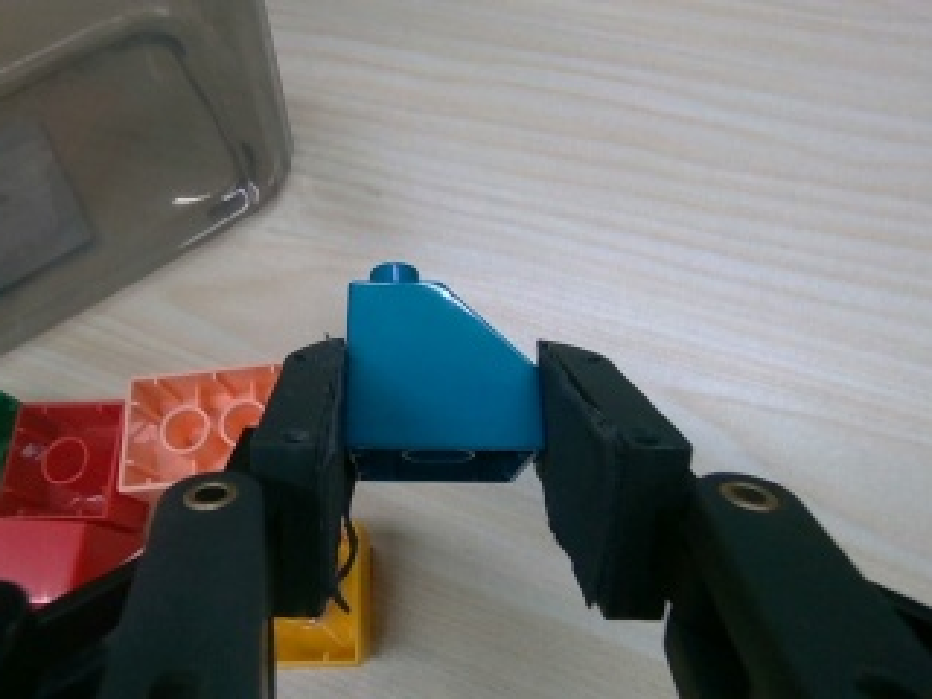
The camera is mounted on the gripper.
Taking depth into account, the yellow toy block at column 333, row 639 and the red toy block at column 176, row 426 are 69 millimetres apart.
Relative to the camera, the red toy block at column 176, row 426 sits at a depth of 170 millimetres.
